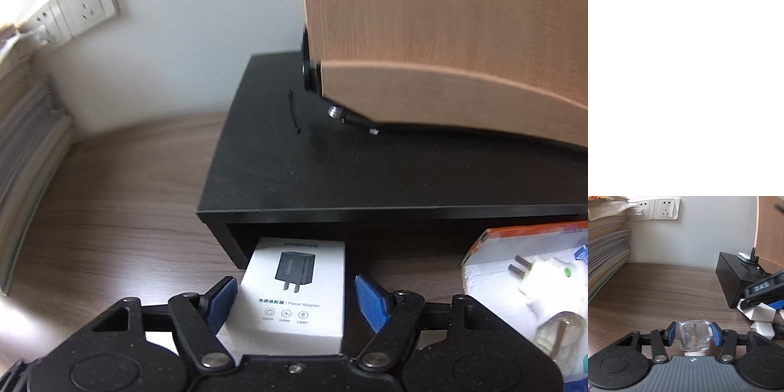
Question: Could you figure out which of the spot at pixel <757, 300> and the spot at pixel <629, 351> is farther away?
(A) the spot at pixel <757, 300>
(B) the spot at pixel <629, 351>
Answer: (A)

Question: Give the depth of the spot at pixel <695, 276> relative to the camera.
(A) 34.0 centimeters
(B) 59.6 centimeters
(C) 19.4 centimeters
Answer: (A)

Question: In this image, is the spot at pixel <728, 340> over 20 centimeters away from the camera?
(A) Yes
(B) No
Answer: (B)

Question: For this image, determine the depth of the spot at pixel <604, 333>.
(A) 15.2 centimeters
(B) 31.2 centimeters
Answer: (A)

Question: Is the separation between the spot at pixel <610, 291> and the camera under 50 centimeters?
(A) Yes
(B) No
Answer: (A)

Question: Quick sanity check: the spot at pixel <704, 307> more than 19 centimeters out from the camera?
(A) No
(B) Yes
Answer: (B)

